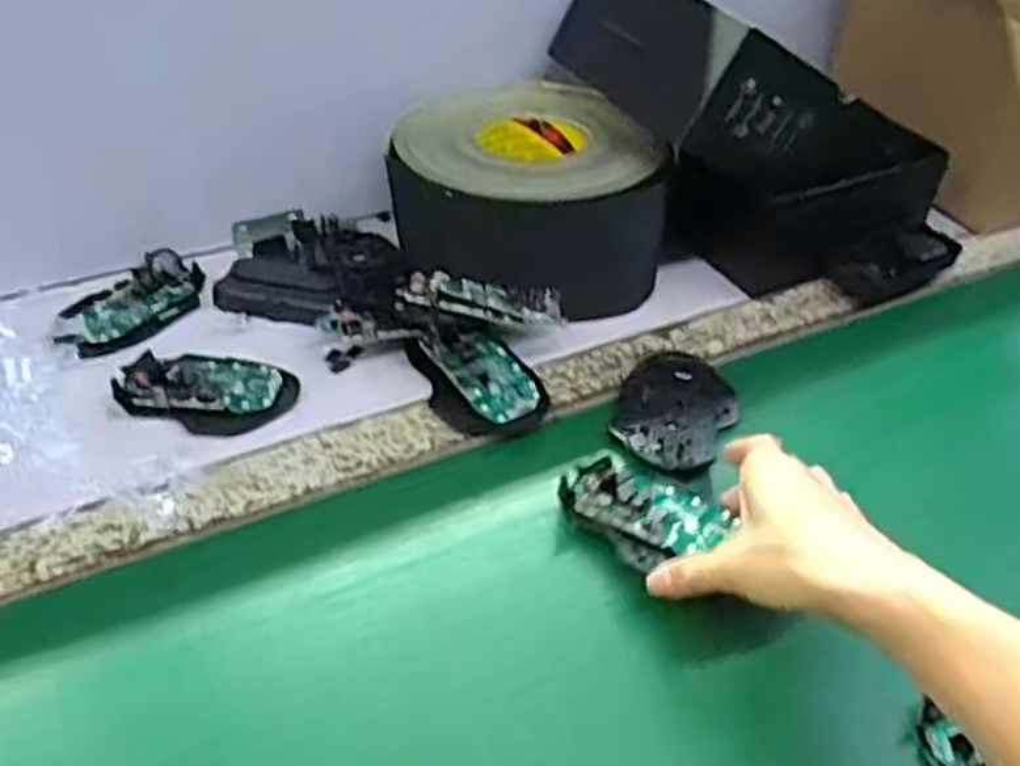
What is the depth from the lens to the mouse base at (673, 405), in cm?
61.4
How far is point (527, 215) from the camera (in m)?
0.67
